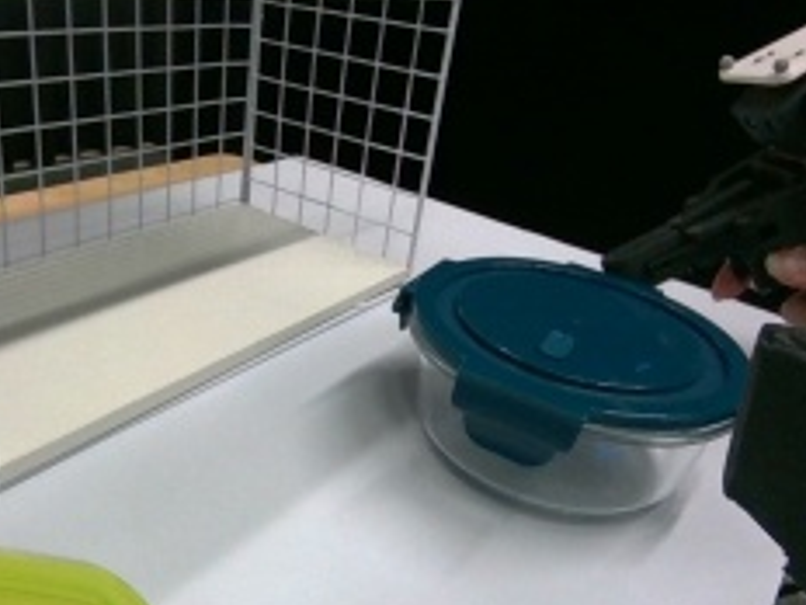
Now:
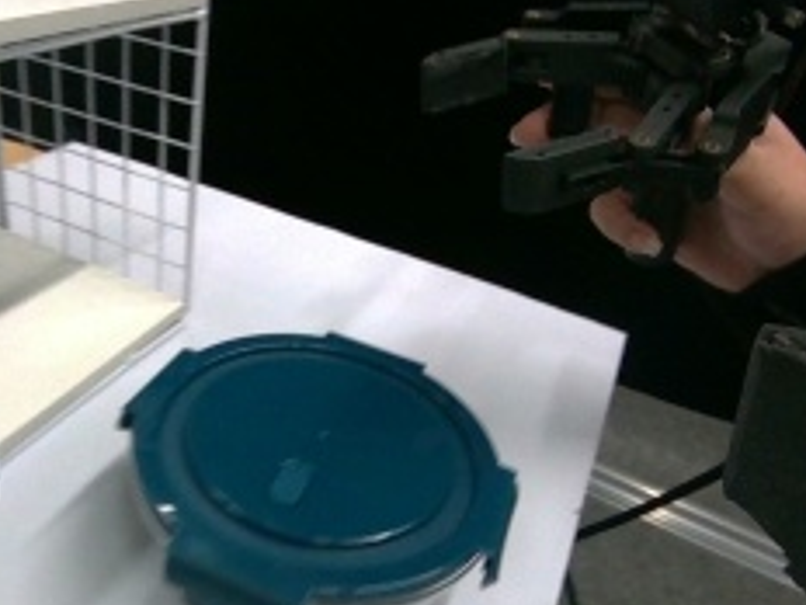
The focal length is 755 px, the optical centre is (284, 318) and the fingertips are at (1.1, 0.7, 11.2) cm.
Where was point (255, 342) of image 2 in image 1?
[508, 261]
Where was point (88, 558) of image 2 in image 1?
[352, 424]
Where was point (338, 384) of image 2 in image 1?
[587, 293]
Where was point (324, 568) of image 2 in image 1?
[599, 399]
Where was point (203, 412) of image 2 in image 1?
[473, 296]
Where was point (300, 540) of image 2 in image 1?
[573, 380]
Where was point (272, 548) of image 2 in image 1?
[548, 382]
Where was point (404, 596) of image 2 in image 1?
[674, 434]
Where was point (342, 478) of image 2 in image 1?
[603, 348]
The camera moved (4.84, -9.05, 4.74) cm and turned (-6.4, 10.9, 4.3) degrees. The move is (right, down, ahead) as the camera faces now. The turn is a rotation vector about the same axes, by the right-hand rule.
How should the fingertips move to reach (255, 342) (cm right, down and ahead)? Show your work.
Match in image 1: (508, 261)
Lens distortion: small
Corrected for the turn = (508, 261) rotated by (6.4, -10.9, -4.3) degrees = (353, 168)
Parallax in y = 168 − 342 = -174 px
Pixels from centre = 168 − 318 = -150 px
Depth = (focal length × move down − pixels from centre × move ahead) ÷ parallax = (755 × (-9.05) − (-150) × 4.74) ÷ (-174) = (-6832.75 − (-711)) ÷ (-174) = -6121.75 ÷ (-174) = 35.2 cm
Right of the camera = (x − centre x) × depth ÷ focal length = (255 − 284) × 35.2 ÷ 755 = -1.4 cm
Down from the camera = (y − centre y) × depth ÷ focal length = (342 − 318) × 35.2 ÷ 755 = 1.1 cm
From the fingertips = (right, down, depth) − fingertips = (-1.4, 1.1, 35.2) − (1.1, 0.7, 11.2) = (-2.5, 0.4, 24.0) cm
Between the fingers? no
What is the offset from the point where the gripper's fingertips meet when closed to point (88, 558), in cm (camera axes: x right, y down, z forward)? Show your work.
Match in image 1: (352, 424)
Lens distortion: small
Corrected for the turn = (352, 424) rotated by (6.4, -10.9, -4.3) degrees = (212, 339)
Parallax in y = 339 − 558 = -219 px
Pixels from centre = 339 − 318 = 21 px
Depth = (focal length × move down − pixels from centre × move ahead) ÷ parallax = (755 × (-9.05) − 21 × 4.74) ÷ (-219) = (-6832.75 − 99.54) ÷ (-219) = -6932.29 ÷ (-219) = 31.7 cm
Right of the camera = (x − centre x) × depth ÷ focal length = (88 − 284) × 31.7 ÷ 755 = -8.2 cm
Down from the camera = (y − centre y) × depth ÷ focal length = (558 − 318) × 31.7 ÷ 755 = 10.1 cm
From the fingertips = (right, down, depth) − fingertips = (-8.2, 10.1, 31.7) − (1.1, 0.7, 11.2) = (-9.3, 9.4, 20.5) cm
Between the fingers? no
